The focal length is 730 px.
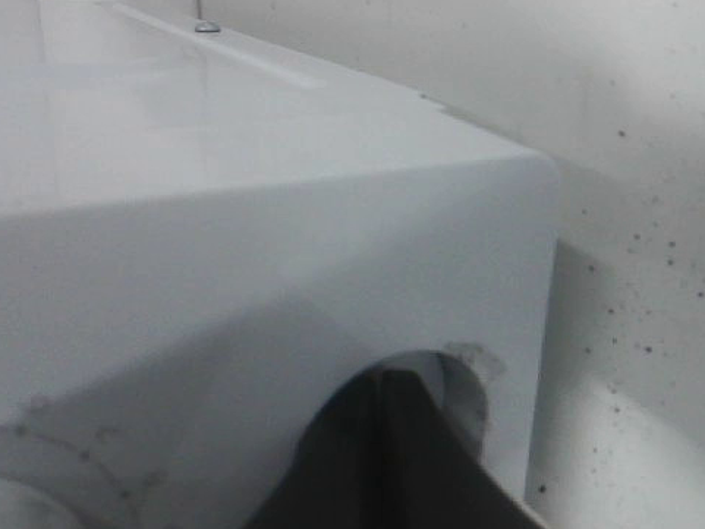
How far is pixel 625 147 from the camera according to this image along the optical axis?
119 millimetres

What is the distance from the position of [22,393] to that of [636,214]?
0.092 meters

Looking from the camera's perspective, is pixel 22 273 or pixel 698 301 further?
pixel 698 301

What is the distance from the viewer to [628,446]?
0.413 feet

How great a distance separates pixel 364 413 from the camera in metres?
0.103

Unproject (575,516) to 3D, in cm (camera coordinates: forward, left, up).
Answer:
(13.9, -4.2, -4.7)

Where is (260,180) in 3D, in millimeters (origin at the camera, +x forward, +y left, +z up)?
(90, 11, 10)

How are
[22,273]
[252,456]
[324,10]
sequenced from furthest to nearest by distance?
[324,10] > [252,456] > [22,273]

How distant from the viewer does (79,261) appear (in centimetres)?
8.0

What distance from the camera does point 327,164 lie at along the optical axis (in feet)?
0.322

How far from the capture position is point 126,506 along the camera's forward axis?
3.55 inches

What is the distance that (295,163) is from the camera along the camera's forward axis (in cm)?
9.8

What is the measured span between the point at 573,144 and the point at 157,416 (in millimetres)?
84

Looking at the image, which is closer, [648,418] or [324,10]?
[648,418]

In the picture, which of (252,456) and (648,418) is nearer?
(252,456)

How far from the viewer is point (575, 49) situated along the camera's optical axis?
127mm

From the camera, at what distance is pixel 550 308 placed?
14.1 cm

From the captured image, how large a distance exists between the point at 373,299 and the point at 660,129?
53 mm

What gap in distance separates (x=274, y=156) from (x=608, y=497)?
8.4 centimetres

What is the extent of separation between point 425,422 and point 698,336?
0.044 meters

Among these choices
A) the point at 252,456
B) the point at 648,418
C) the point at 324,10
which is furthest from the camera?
the point at 324,10

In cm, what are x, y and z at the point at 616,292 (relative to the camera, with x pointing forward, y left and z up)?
(12.4, -4.4, -0.5)

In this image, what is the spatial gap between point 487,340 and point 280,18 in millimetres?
167
